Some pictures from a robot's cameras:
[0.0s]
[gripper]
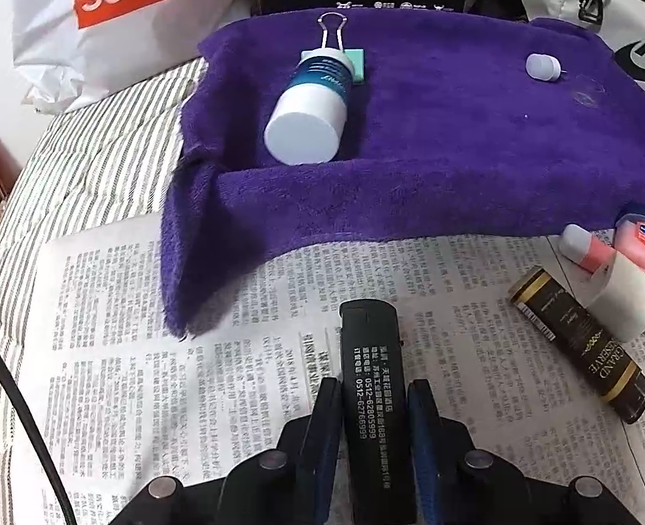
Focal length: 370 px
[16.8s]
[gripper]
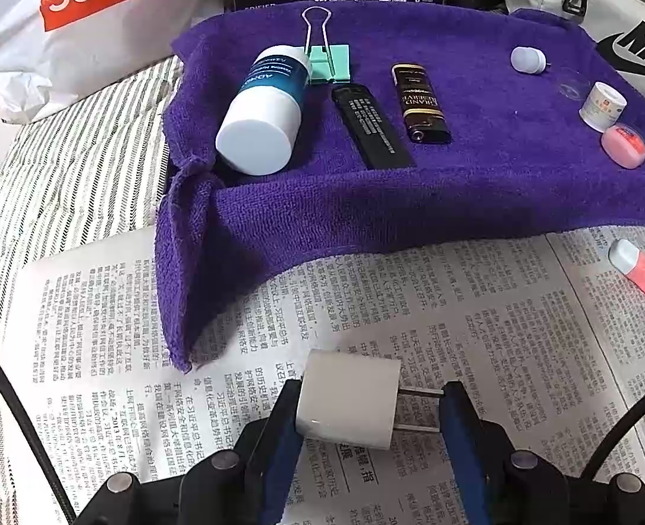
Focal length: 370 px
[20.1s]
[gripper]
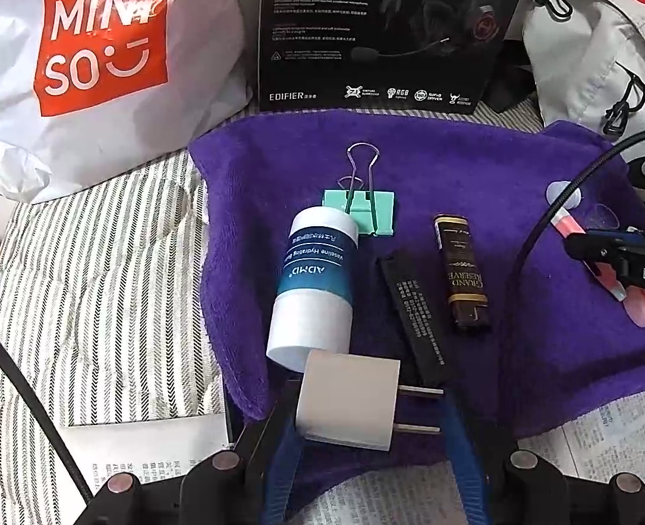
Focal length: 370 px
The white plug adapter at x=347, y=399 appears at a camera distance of 10 cm.
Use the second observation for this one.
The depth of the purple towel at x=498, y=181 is 13 cm.
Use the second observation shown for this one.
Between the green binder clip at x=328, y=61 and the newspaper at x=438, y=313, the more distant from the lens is the green binder clip.
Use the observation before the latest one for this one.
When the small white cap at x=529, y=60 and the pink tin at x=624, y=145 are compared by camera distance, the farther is the small white cap.
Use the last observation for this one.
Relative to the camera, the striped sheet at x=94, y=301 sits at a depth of 19 cm.
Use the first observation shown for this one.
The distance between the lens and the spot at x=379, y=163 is 13 cm.
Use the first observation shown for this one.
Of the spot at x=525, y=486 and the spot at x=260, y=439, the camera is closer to the spot at x=525, y=486.
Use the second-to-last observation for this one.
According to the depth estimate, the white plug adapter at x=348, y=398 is 10 cm from the camera.
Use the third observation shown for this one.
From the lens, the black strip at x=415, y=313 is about 17 cm away.
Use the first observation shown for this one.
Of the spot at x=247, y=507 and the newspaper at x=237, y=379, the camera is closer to the spot at x=247, y=507.
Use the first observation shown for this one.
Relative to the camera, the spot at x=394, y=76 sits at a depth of 23 cm.
